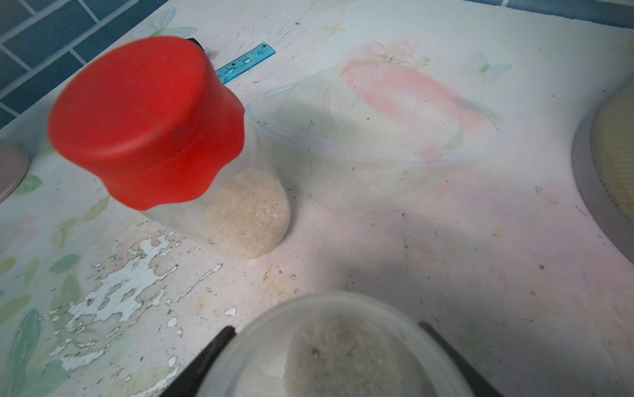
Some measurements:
Prompt: To get to the lid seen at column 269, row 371 in this view, which way must the red cap seen at column 146, row 120 slide, left or right?
Response: right

Prompt: Which way does the lid have to go in the picture to reach the red cap seen at column 146, row 120? Up or down?
Response: up

